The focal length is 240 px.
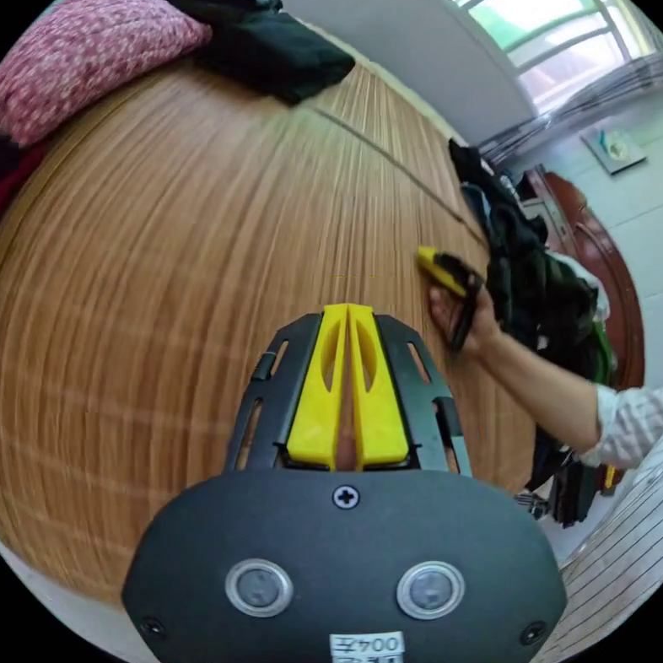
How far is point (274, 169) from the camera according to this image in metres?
0.39

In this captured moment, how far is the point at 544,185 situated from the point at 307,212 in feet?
13.55

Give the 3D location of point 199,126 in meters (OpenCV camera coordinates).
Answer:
(-0.268, -0.386, 0.310)

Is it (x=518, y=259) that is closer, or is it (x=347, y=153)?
(x=347, y=153)

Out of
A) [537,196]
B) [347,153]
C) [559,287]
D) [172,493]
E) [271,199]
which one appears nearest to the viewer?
[172,493]

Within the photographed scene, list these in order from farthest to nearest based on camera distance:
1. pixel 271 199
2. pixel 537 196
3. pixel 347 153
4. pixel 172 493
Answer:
pixel 537 196, pixel 347 153, pixel 271 199, pixel 172 493

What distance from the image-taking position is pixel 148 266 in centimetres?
25.3

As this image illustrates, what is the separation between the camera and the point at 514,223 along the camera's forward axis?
3.211 feet

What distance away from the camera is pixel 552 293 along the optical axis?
935 mm

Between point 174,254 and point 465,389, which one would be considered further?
point 465,389

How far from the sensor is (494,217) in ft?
3.31

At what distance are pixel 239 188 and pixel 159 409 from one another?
14.06 inches

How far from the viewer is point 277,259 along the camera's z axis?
0.36 meters

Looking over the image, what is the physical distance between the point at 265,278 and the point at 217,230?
10.6cm

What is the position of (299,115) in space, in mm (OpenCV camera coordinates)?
(-97, -561, 456)

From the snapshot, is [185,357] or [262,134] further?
[262,134]

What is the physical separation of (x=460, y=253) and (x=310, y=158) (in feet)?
2.02

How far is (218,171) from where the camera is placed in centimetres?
32.5

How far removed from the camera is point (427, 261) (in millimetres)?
520

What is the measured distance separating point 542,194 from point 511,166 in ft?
3.67

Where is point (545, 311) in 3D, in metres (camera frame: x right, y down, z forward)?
(1.193, -0.087, 0.981)

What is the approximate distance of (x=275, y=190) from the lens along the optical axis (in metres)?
0.38
